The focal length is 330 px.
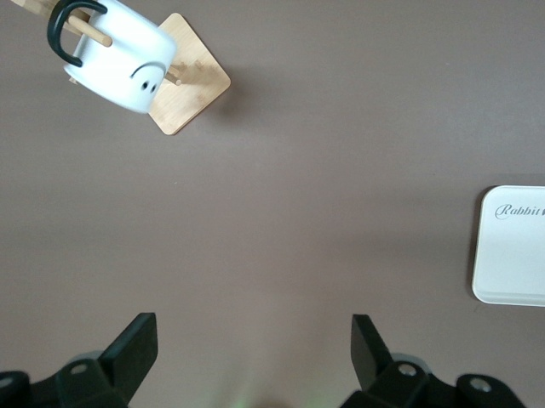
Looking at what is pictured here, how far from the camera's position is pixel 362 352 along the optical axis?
0.424 ft

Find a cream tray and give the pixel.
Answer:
[514,246]

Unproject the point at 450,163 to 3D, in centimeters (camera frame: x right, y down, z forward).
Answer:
(31.3, -7.9, 58.7)

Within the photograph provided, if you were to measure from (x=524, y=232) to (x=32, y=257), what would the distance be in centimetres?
98.4

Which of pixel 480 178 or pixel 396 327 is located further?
pixel 396 327

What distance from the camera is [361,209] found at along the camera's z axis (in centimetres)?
61.6

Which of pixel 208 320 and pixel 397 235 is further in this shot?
pixel 208 320

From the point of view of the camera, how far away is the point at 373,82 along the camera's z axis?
57.9 centimetres

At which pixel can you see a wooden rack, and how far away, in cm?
(200, 84), 60.3 cm

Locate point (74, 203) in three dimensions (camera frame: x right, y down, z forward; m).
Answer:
(-0.415, -0.008, 0.677)

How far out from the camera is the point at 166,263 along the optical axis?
2.220 feet

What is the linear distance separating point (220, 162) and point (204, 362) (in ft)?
1.400

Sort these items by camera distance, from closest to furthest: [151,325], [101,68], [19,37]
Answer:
1. [151,325]
2. [101,68]
3. [19,37]

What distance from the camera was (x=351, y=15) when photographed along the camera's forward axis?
56.6 centimetres

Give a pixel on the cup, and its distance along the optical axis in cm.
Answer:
(119, 63), 33.0 cm

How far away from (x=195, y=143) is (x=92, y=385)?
57.2 centimetres

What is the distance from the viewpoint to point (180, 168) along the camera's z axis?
0.642 meters

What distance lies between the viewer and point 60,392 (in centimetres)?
9.6

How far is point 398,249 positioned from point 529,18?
0.438m

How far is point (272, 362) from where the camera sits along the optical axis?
0.686 meters
